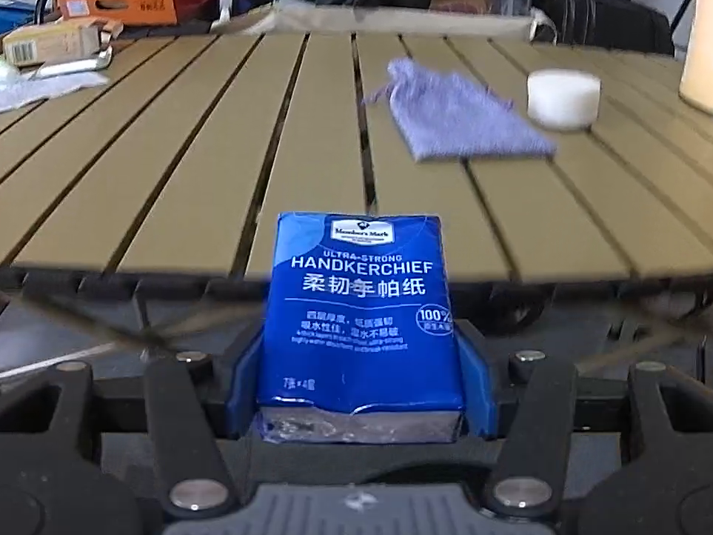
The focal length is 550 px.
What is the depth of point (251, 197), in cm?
29.4
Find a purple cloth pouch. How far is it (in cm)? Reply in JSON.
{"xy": [460, 113], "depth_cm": 39.7}
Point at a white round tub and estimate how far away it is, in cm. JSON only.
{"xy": [563, 98], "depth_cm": 40.5}
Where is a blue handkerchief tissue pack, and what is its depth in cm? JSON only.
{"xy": [363, 316], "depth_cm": 14.3}
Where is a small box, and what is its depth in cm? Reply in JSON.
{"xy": [56, 42], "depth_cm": 58.4}
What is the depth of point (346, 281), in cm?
15.1
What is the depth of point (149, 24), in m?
0.737
